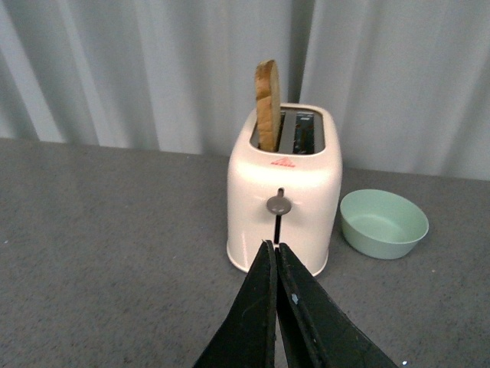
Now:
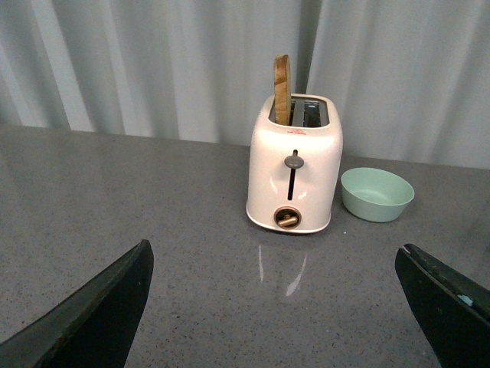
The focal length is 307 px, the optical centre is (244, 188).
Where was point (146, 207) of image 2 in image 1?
[111, 242]
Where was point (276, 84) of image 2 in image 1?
[258, 99]
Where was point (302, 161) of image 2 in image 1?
[289, 204]
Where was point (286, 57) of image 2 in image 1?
[272, 63]
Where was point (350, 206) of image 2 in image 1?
[351, 240]
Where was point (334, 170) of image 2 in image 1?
[331, 211]
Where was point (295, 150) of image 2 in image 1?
[281, 189]
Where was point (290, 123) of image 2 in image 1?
[278, 143]
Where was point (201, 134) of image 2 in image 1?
[183, 145]
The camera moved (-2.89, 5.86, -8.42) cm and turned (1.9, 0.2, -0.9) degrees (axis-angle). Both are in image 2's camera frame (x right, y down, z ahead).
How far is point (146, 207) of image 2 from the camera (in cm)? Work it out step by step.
Same point in image 1: (111, 242)
Lens distortion: small
Corrected for the turn = (111, 242) rotated by (-1.9, -0.2, 0.9) degrees = (108, 251)
Disparity in y = 251 − 207 = 44 px
Pixels from centre = 251 − 188 = 63 px
Depth = (focal length × move down − pixels from centre × move ahead) ÷ disparity = (307 × 5.86 − 63 × (-8.42)) ÷ 44 = (1799.02 − (-530.46)) ÷ 44 = 2329.48 ÷ 44 = 52.9 cm
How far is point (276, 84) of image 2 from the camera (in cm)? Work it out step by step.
Same point in image 1: (258, 99)
Lens distortion: small
Corrected for the turn = (258, 99) rotated by (-1.9, -0.2, 0.9) degrees = (258, 110)
Disparity in y = 110 − 84 = 26 px
Pixels from centre = 110 − 188 = -78 px
Depth = (focal length × move down − pixels from centre × move ahead) ÷ disparity = (307 × 5.86 − (-78) × (-8.42)) ÷ 26 = (1799.02 − 656.76) ÷ 26 = 1142.26 ÷ 26 = 43.9 cm
